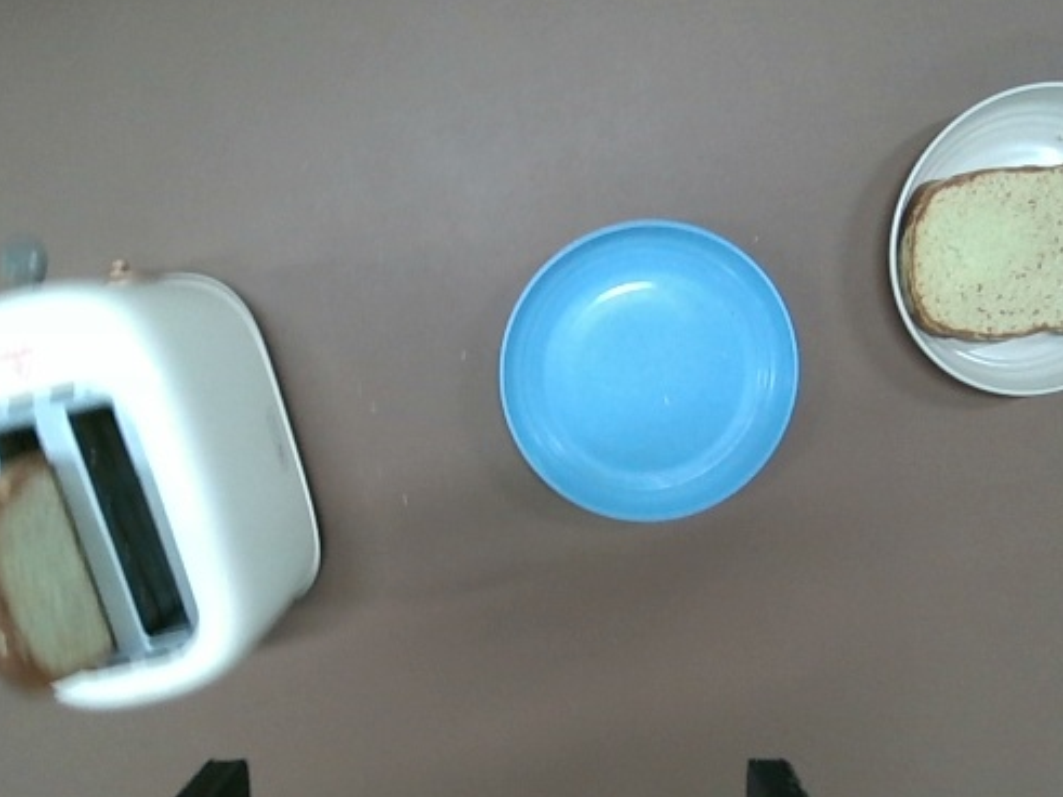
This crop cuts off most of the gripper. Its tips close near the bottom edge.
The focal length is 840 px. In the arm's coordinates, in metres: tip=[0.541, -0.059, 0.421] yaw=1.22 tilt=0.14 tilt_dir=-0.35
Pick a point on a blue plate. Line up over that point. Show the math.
Blue plate: pixel (650, 347)
Where the gripper would land: (538, 410)
Gap right in the picture ~ 0.077 m
Gap up in the picture ~ 0.041 m
Picture right, in the arm's axes = (cos(yaw), sin(yaw)) = (cos(1.22), sin(1.22)) = (0.344, 0.939)
Picture up, in the arm's axes = (-sin(yaw), cos(yaw)) = (-0.939, 0.344)
Move = gap right * picture right + gap up * picture up = 0.077 * (0.344, 0.939) + 0.041 * (-0.939, 0.344) = (-0.012, 0.086) m
Goal = tip + move = (0.541, -0.059) + (-0.012, 0.086) = (0.529, 0.027) m
Length of the move = sqrt((-0.012)**2 + 0.086**2) = 0.087 m
Lined up to begin with (within 0.02 m)? 0.087 >= 0.02, so no
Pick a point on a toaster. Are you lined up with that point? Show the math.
Toaster: pixel (130, 380)
Where the gripper would land: (538, 410)
Gap right in the picture ~ -0.200 m
Gap up in the picture ~ 0.047 m
Picture right, in the arm's axes = (cos(yaw), sin(yaw)) = (cos(1.22), sin(1.22)) = (0.344, 0.939)
Picture up, in the arm's axes = (-sin(yaw), cos(yaw)) = (-0.939, 0.344)
Move = gap right * picture right + gap up * picture up = -0.200 * (0.344, 0.939) + 0.047 * (-0.939, 0.344) = (-0.113, -0.172) m
Goal = tip + move = (0.541, -0.059) + (-0.113, -0.172) = (0.428, -0.231) m
Length of the move = sqrt((-0.113)**2 + (-0.172)**2) = 0.206 m
Lined up (within 0.02 m)? 0.206 >= 0.02, so no
